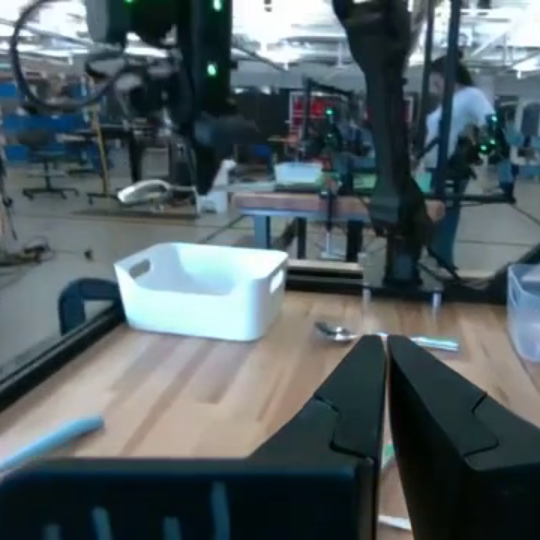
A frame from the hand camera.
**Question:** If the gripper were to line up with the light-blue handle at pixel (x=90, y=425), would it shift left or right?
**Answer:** left

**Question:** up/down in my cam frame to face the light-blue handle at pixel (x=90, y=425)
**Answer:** down

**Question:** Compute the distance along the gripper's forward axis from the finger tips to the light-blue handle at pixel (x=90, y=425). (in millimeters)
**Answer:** 241 mm

